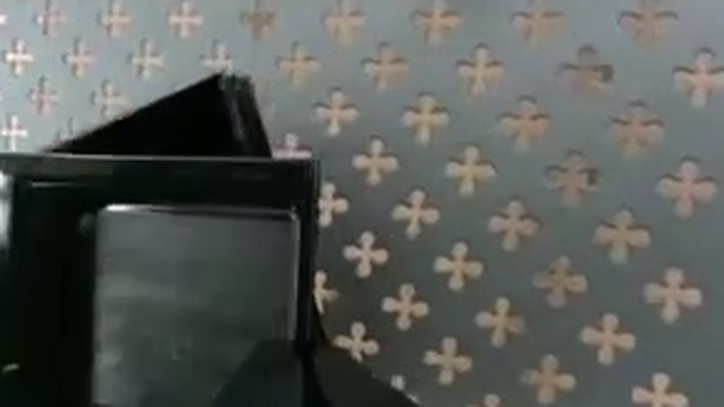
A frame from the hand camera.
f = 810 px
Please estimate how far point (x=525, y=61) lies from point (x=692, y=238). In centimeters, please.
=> The distance is about 3.7 cm.
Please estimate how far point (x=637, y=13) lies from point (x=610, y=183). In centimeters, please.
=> The distance is about 2.6 cm.
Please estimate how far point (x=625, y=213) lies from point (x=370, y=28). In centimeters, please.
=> The distance is about 5.1 cm.
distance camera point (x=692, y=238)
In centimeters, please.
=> Approximately 12.8 cm.
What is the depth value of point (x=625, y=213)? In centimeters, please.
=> Depth: 13.1 cm.
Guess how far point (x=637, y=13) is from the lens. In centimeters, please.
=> Depth: 13.0 cm.
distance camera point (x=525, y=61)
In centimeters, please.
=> I'd say 13.5 cm.
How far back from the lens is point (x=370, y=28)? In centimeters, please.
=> 14.2 cm or so.
